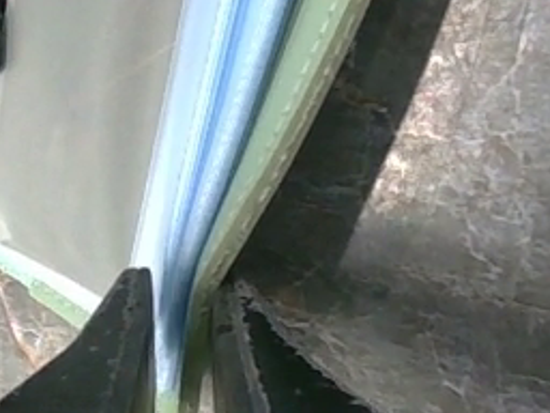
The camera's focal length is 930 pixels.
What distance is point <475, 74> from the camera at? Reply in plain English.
Relative to the camera, point <475, 74> sits at a depth of 5.2 inches.
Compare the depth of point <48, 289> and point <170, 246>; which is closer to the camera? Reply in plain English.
Between point <48, 289> and point <170, 246>, the lens is nearest to point <170, 246>.
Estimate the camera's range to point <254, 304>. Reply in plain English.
In this image, the depth of point <254, 304> is roughly 4.9 inches.
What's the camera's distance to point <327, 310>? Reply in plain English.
The depth of point <327, 310> is 6.0 inches.
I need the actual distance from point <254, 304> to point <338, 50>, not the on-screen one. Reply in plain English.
The distance from point <254, 304> to point <338, 50> is 1.6 inches.
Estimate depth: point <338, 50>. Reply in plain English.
The distance from the camera to point <338, 50> is 5.4 inches.
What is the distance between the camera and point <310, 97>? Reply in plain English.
The scene depth at point <310, 97> is 5.5 inches.
